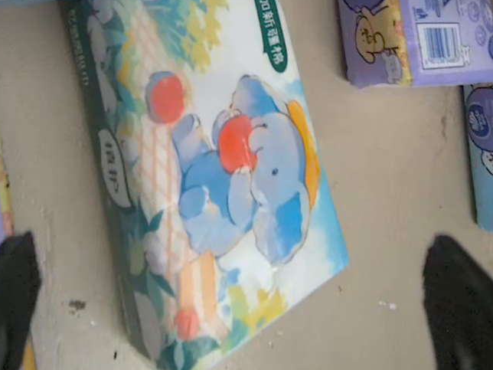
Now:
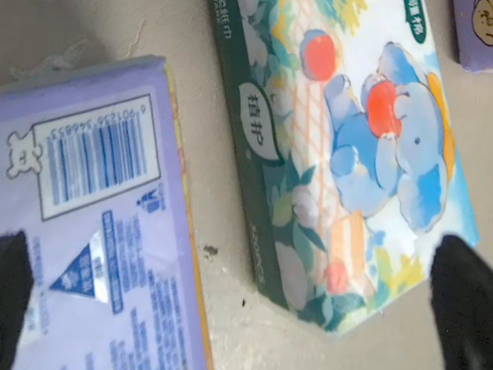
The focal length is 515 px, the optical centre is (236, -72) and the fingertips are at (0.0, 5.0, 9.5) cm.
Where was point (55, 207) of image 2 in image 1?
out of view
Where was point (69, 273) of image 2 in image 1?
out of view
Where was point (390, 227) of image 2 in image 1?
[244, 264]
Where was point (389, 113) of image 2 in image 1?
[244, 147]
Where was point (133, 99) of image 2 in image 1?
out of view
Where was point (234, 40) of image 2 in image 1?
[91, 87]
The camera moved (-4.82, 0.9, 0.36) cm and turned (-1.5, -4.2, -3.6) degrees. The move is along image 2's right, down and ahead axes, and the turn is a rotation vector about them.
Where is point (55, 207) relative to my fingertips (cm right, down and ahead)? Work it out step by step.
Match in image 1: out of view, so can't triangulate
Estimated depth ≈ 13.9 cm
Right of the camera ≈ -4.9 cm
Down from the camera ≈ 7.1 cm
Offset = (right, down, depth) − fingertips = (-4.9, 7.1, 13.9) − (0.0, 5.0, 9.5) = (-4.9, 2.1, 4.4) cm
Would the fingertips close on that exact spot? no
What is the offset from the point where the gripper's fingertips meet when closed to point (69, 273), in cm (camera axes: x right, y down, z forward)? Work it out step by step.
Match in image 1: out of view, so can't triangulate
Estimated depth ≈ 13.7 cm
Right of the camera ≈ -4.5 cm
Down from the camera ≈ 8.6 cm
Offset = (right, down, depth) − fingertips = (-4.5, 8.6, 13.7) − (0.0, 5.0, 9.5) = (-4.5, 3.6, 4.2) cm
Would the fingertips close on that exact spot? no
